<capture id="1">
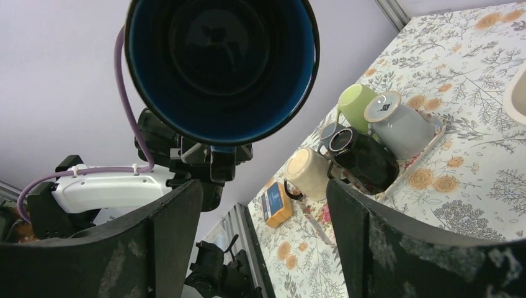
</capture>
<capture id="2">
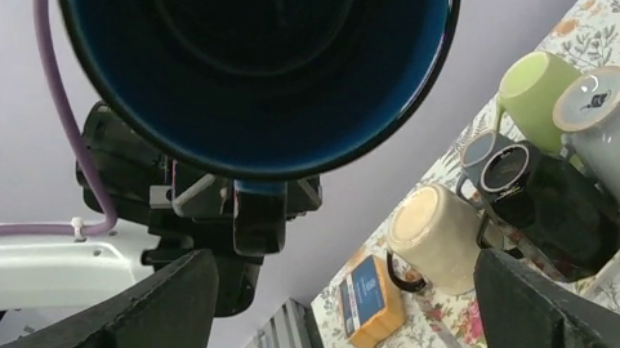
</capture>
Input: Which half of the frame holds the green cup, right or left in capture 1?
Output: Right
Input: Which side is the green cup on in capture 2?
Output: Right
